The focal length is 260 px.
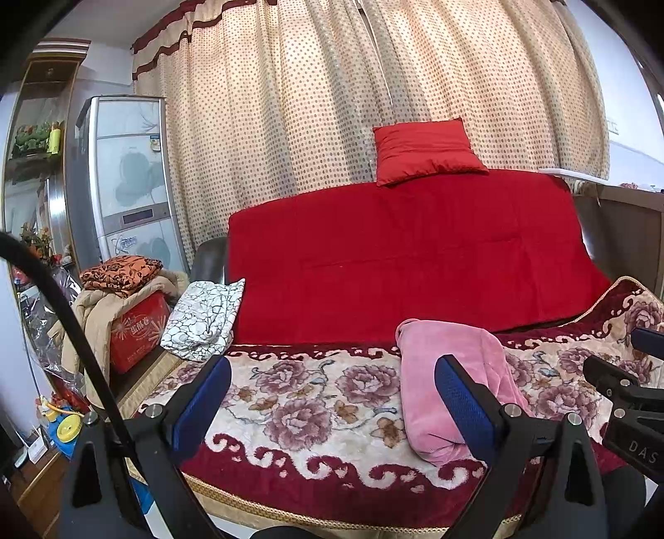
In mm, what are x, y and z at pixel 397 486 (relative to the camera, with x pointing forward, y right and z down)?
(279, 98, 297)

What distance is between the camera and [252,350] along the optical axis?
79.1 centimetres

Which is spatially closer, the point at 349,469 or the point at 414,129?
the point at 349,469

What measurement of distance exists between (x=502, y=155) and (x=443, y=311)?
2.659 feet

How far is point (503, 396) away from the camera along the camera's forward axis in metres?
0.30

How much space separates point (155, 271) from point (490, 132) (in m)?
1.49

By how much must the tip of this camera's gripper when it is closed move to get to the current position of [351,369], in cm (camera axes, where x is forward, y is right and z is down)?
(45.2, 4.7, 16.5)

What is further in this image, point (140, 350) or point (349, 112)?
point (349, 112)

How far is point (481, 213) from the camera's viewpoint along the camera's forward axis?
699mm

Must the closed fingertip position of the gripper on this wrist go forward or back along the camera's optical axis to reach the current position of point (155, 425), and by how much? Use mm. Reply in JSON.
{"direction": "back", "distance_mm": 71}

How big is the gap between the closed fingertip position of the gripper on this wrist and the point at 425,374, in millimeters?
333

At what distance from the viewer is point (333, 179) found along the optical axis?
1.06 metres

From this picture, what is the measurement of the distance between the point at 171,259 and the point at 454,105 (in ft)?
5.33

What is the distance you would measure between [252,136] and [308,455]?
1.26 metres

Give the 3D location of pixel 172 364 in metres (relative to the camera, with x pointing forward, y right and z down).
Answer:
(0.726, -0.548, 0.271)

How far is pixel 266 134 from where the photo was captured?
3.387 feet

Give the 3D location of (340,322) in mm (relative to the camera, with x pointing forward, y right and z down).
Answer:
(768, 26, 112)

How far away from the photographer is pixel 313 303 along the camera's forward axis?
0.81 meters

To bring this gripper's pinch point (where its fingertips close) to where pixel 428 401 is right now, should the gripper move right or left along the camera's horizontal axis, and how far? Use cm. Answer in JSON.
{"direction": "right", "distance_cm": 14.8}

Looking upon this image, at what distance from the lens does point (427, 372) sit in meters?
0.40

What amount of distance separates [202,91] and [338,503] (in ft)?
5.51

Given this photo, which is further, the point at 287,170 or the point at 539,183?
the point at 287,170

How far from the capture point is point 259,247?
0.95 metres

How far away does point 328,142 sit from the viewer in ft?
3.29

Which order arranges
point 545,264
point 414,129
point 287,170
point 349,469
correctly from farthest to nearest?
point 287,170 > point 414,129 > point 545,264 > point 349,469

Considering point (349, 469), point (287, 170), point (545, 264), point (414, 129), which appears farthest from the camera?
point (287, 170)

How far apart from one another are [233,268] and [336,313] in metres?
0.48
